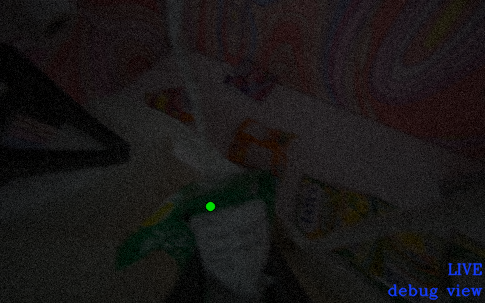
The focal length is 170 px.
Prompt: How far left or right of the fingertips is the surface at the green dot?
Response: 0.8 cm to the left

